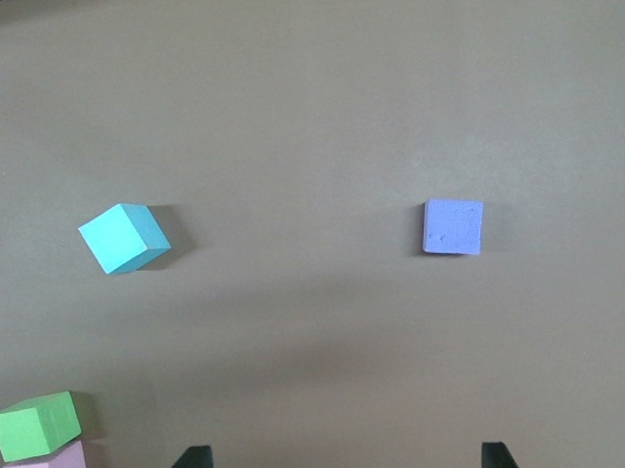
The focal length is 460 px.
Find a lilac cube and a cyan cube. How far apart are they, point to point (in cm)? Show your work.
Lilac cube: pixel (453, 226), depth: about 50.9 cm
Cyan cube: pixel (124, 236), depth: about 51.8 cm
Offset across the image: about 37.5 cm
Depth offset = 51.8 - 50.9 = 0.9 cm
Straight-line distance = sqrt(offset across the image^2 + depth offset^2) = sqrt(37.5^2 + 0.9^2) = 37.5 cm
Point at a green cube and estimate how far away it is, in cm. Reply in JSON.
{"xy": [39, 426], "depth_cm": 53.8}
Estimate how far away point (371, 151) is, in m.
0.56
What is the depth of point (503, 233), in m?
0.57
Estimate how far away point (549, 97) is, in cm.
54.8
